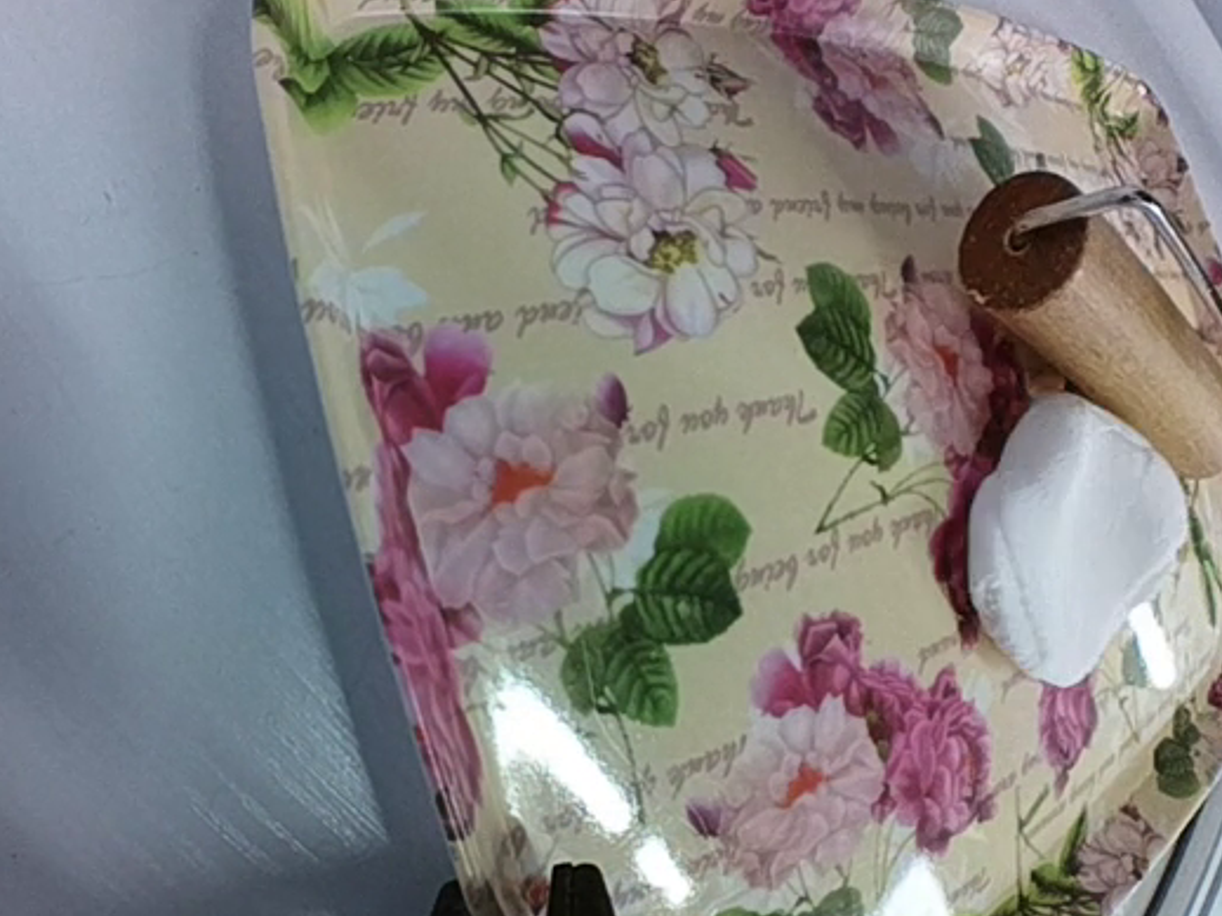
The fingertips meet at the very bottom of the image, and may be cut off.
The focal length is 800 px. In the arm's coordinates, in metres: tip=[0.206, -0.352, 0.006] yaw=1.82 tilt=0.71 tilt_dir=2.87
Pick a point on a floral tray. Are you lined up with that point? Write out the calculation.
Floral tray: at (672, 401)
Where the gripper would land if it went straight down: (521, 909)
Gap right in the picture ≈ 0.025 m
Gap up in the picture ≈ 0.070 m
Picture right, in the arm's axes = (cos(yaw), sin(yaw)) = (cos(1.82), sin(1.82)) = (-0.247, 0.969)
Picture up, in the arm's axes = (-sin(yaw), cos(yaw)) = (-0.969, -0.247)
Move = gap right · picture right + gap up · picture up = 0.025 · (-0.247, 0.969) + 0.070 · (-0.969, -0.247) = (-0.074, 0.007) m
New position = tip + move = (0.206, -0.352) + (-0.074, 0.007) = (0.132, -0.345) m
Length of the move = √((-0.074)² + 0.007²) = 0.074 m
Lined up (within 0.02 m)? 0.074 ≥ 0.02, so no
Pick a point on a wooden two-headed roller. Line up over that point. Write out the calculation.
Wooden two-headed roller: at (1070, 288)
Where the gripper would land if it went straight down: (521, 909)
Gap right in the picture ≈ 0.088 m
Gap up in the picture ≈ 0.091 m
Picture right, in the arm's axes = (cos(yaw), sin(yaw)) = (cos(1.82), sin(1.82)) = (-0.247, 0.969)
Picture up, in the arm's axes = (-sin(yaw), cos(yaw)) = (-0.969, -0.247)
Move = gap right · picture right + gap up · picture up = 0.088 · (-0.247, 0.969) + 0.091 · (-0.969, -0.247) = (-0.110, 0.063) m
New position = tip + move = (0.206, -0.352) + (-0.110, 0.063) = (0.096, -0.289) m
Length of the move = √((-0.110)² + 0.063²) = 0.127 m
Already lined up (within 0.02 m)? 0.127 ≥ 0.02, so no
